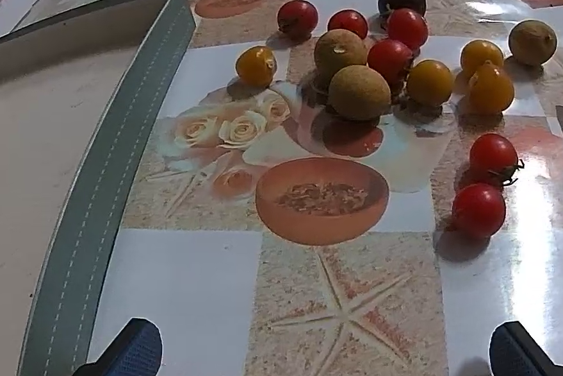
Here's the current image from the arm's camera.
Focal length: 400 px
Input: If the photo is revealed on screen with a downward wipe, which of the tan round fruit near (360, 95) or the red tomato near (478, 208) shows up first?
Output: The tan round fruit.
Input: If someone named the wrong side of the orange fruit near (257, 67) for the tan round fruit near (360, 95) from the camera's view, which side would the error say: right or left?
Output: Left.
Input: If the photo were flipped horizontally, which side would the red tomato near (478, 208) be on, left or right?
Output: Left.
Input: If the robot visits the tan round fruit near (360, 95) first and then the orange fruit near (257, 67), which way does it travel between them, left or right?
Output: Left.
